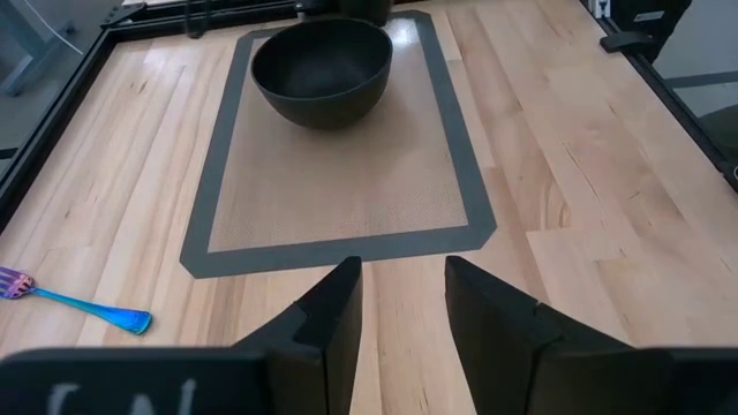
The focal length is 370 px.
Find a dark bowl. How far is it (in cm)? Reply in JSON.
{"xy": [323, 70], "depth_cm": 45.4}
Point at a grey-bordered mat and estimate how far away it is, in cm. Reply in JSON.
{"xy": [219, 208], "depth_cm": 38.1}
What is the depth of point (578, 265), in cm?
30.9
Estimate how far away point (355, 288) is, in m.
0.087
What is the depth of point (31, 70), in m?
2.276
